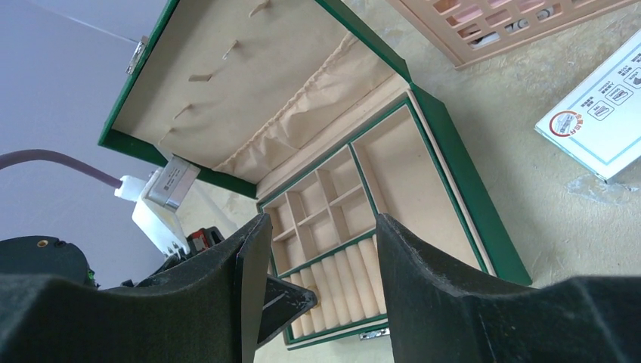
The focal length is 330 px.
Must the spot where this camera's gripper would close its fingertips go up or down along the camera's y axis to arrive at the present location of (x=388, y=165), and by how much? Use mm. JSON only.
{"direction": "up", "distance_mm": 34}

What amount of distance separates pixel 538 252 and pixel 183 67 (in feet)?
1.01

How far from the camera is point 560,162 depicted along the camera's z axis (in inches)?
9.43

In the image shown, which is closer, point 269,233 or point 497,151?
point 269,233

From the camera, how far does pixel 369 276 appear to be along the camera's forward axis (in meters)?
0.28

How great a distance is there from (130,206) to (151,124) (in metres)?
0.50

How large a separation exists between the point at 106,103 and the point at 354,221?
0.69m

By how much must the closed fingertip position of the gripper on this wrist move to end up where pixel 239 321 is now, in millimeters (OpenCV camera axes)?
(-24, 24, -55)

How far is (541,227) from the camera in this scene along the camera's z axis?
9.61 inches

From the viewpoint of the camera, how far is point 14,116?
0.60 meters

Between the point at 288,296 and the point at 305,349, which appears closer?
the point at 288,296

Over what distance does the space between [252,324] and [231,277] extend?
0.03 metres

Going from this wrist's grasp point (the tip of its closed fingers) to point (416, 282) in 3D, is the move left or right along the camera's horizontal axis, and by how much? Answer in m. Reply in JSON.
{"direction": "right", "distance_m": 0.025}

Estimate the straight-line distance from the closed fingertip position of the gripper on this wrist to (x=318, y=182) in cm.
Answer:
17.9

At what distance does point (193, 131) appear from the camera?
1.031 ft

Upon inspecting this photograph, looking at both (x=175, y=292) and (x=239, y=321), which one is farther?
(x=239, y=321)

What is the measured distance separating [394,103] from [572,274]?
181 mm

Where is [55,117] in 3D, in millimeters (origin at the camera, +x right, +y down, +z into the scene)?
(-540, -138, 645)

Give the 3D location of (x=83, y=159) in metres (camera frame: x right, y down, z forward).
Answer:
(-0.500, -0.057, 0.667)

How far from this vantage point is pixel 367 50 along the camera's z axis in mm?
256

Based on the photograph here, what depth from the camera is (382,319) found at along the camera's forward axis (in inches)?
10.40

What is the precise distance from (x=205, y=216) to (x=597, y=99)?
0.57 metres

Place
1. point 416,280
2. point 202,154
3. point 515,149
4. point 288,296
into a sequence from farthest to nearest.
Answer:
1. point 202,154
2. point 288,296
3. point 515,149
4. point 416,280

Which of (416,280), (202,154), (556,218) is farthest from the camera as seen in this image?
(202,154)

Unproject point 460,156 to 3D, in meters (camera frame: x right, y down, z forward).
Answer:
(0.109, -0.025, 0.266)

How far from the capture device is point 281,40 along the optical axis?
24.6 centimetres

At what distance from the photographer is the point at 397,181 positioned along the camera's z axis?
0.930 ft
